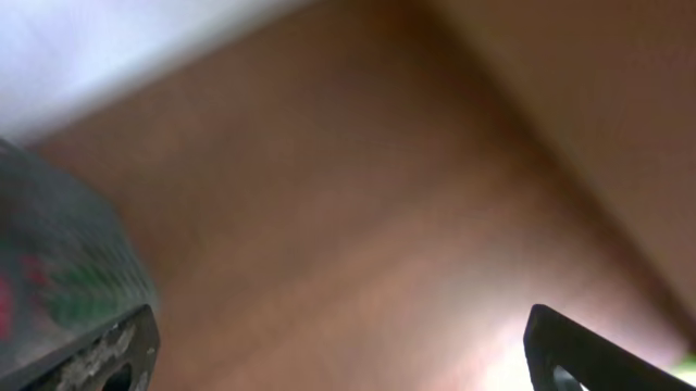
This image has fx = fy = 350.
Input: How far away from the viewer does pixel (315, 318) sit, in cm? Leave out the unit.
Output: 47.9
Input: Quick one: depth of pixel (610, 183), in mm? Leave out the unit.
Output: 505
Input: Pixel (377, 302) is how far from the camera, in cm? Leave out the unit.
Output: 48.5
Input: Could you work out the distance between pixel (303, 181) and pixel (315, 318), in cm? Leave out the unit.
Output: 19.3
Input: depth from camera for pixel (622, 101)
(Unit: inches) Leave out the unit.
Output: 16.8
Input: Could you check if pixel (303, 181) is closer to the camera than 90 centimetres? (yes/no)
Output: Yes
